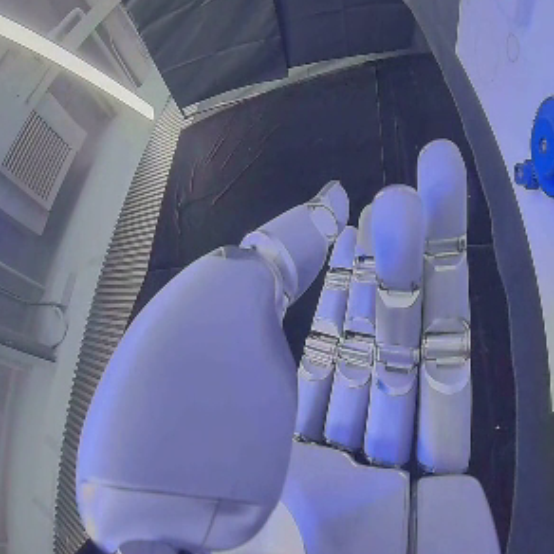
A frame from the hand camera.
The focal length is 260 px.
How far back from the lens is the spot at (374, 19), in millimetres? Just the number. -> 924
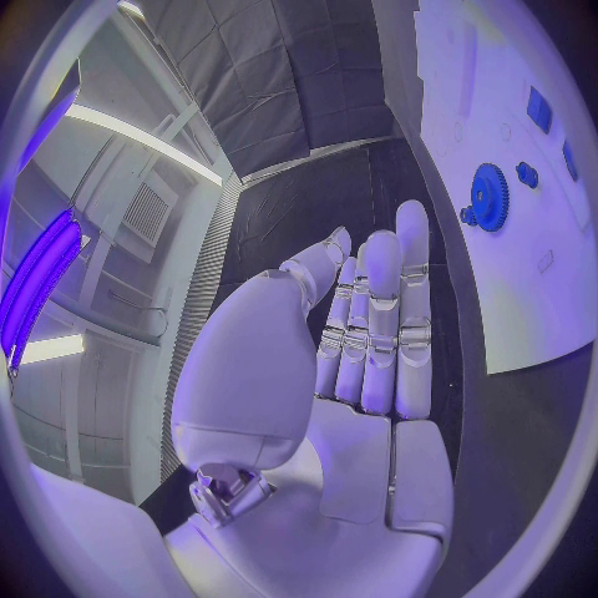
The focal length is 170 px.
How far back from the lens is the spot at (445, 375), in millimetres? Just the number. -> 477
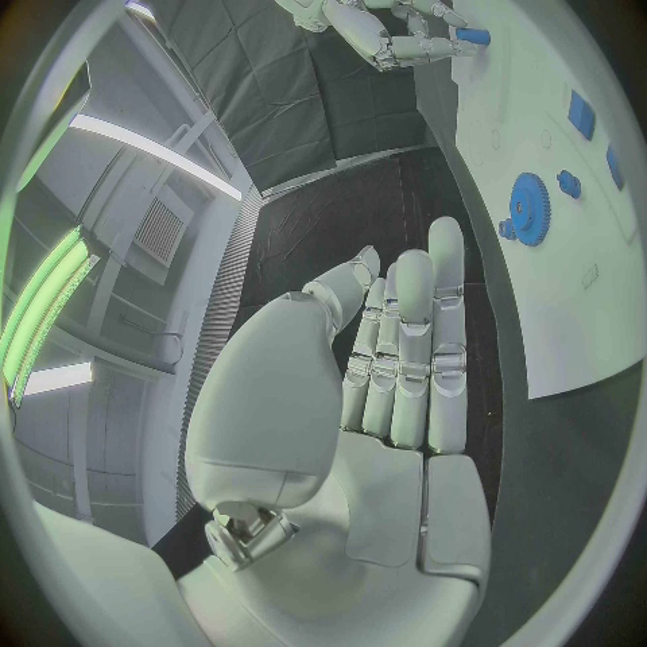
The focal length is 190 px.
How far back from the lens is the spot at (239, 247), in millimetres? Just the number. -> 1334
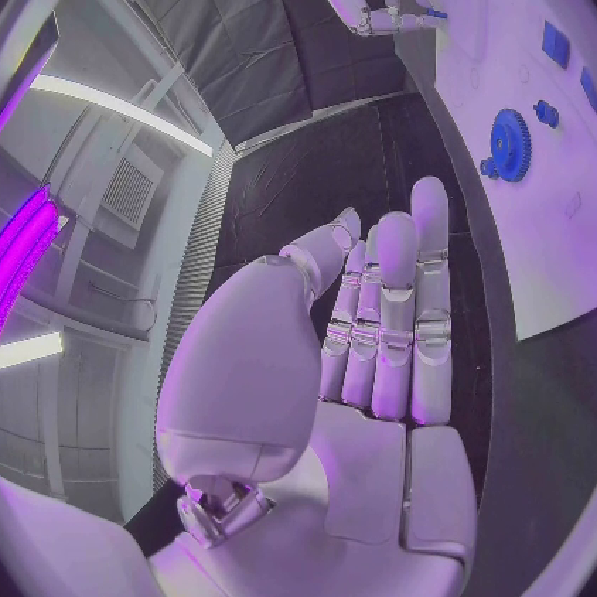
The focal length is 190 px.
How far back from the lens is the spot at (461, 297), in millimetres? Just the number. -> 523
